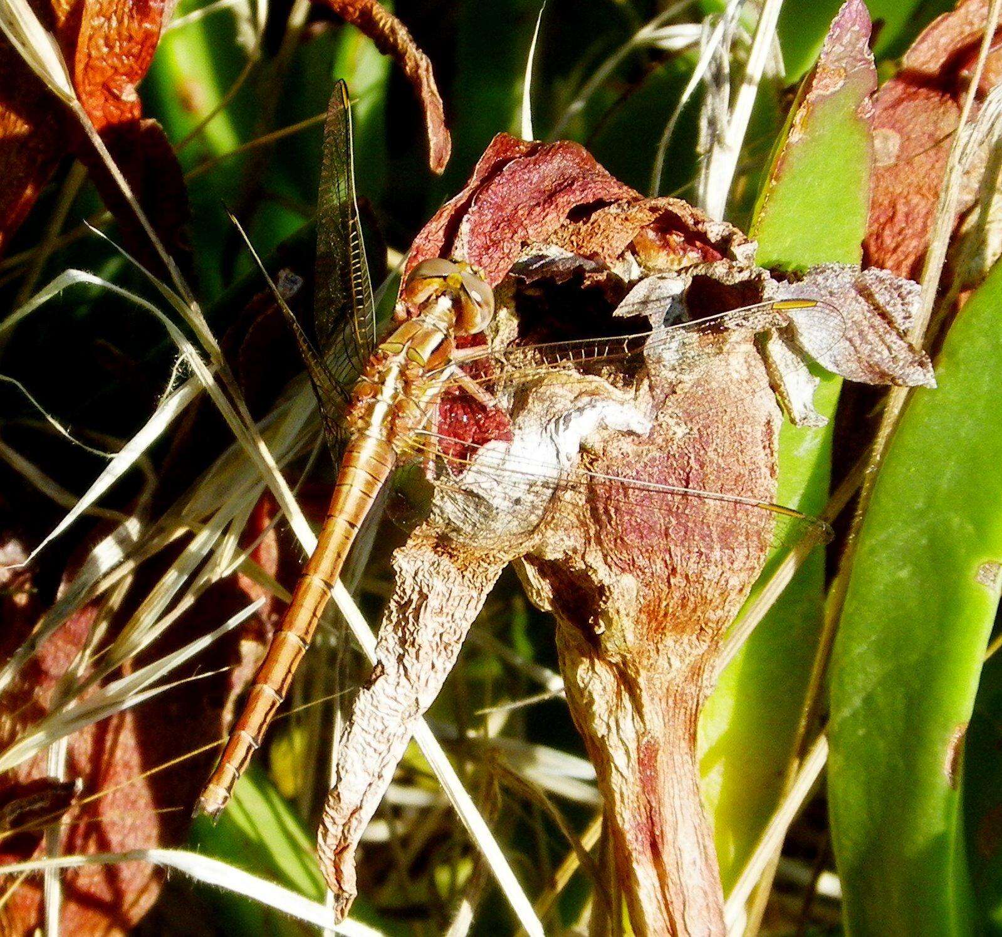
1. What's the distance from my viewpoint to the dried brown leaf located at (398,690)? I need it in cm. Reply in plain English.
9 cm from the camera.
